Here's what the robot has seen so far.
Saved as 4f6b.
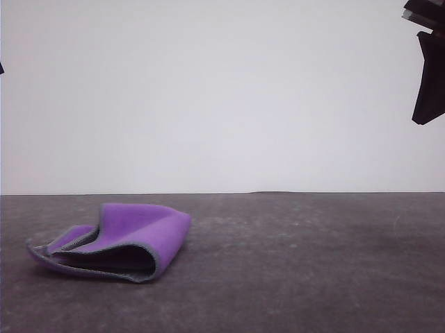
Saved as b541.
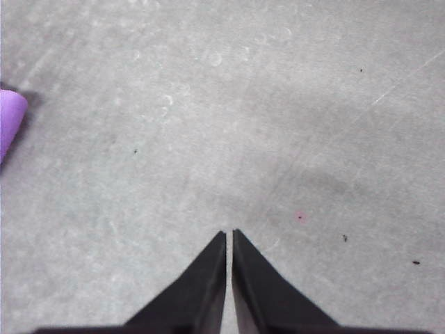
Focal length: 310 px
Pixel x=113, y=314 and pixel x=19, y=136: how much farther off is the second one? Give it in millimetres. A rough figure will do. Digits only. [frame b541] 55
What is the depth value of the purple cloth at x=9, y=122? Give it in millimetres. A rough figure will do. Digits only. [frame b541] 284
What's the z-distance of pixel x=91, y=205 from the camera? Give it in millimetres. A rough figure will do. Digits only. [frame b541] 281
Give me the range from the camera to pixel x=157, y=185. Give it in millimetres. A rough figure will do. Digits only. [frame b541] 279
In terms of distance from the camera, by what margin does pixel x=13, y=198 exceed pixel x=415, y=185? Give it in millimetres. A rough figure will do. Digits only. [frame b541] 38
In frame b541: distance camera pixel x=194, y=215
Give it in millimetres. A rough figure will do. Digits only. 268
